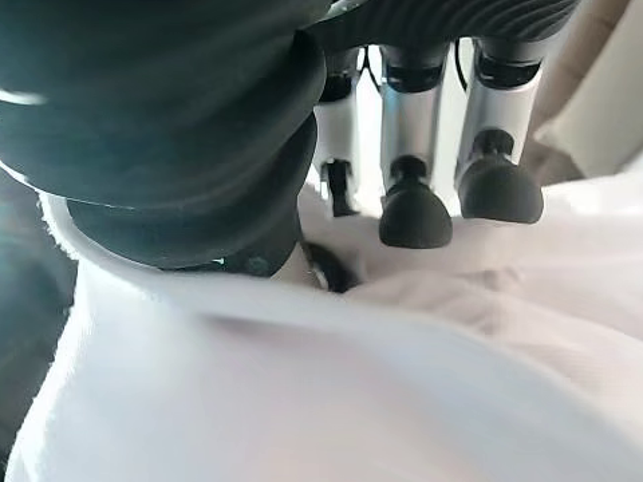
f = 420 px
Q: From where this photo was taken, how far away is the spot at pixel (x=302, y=301) (cm)? A rough figure will do.
A: 8 cm
Q: Which one is more distant from the lens: the spot at pixel (x=612, y=350) or the spot at pixel (x=397, y=368)?
A: the spot at pixel (x=612, y=350)
Q: For this image, determine the depth of the spot at pixel (x=99, y=388). Report lengths in cm. A rough figure will do.
A: 9 cm
Q: Which has the larger depth value, the spot at pixel (x=148, y=301) or the spot at pixel (x=239, y=206)?
A: the spot at pixel (x=148, y=301)
Q: please estimate depth for the spot at pixel (x=409, y=264)
Report lengths in cm. A rough figure will do.
A: 12 cm
